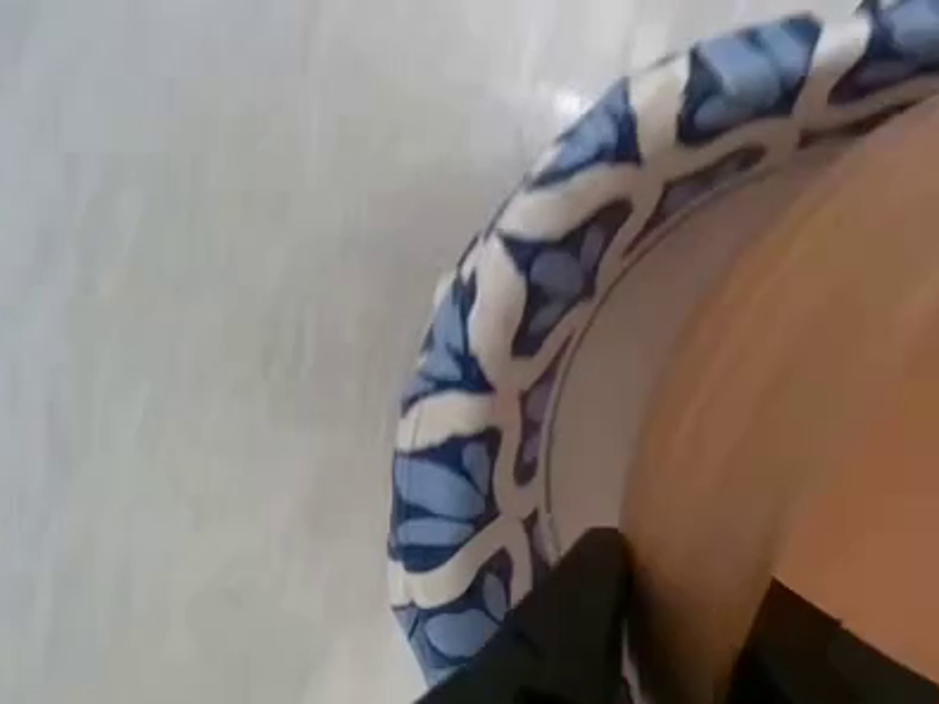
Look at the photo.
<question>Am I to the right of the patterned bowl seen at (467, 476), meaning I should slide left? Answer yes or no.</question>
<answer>Yes.</answer>
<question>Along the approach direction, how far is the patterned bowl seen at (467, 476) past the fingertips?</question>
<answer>About 1.1 centimeters.</answer>
